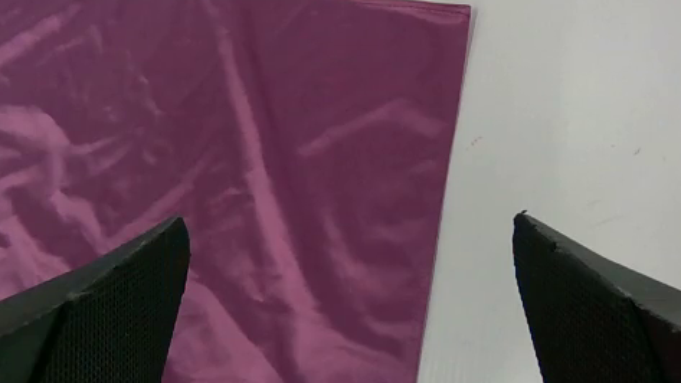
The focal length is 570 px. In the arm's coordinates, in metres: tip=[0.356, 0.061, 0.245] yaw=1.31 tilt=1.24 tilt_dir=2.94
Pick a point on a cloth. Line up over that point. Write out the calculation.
Cloth: at (92, 107)
Spot straight below the gripper: (417, 304)
Gap right in the image ≈ -0.256 m
Gap up in the image ≈ 0.161 m
Image right, in the arm's axes = (cos(yaw), sin(yaw)) = (cos(1.31), sin(1.31)) = (0.258, 0.966)
Image up, in the arm's axes = (-sin(yaw), cos(yaw)) = (-0.966, 0.258)
Move = gap right × image right + gap up × image up = -0.256 × (0.258, 0.966) + 0.161 × (-0.966, 0.258) = (-0.222, -0.206) m
New position = tip + move = (0.356, 0.061) + (-0.222, -0.206) = (0.134, -0.145) m
Distance to move = √((-0.222)² + (-0.206)²) = 0.303 m
Lined up before the move (within 0.02 m)? 0.303 ≥ 0.02, so no
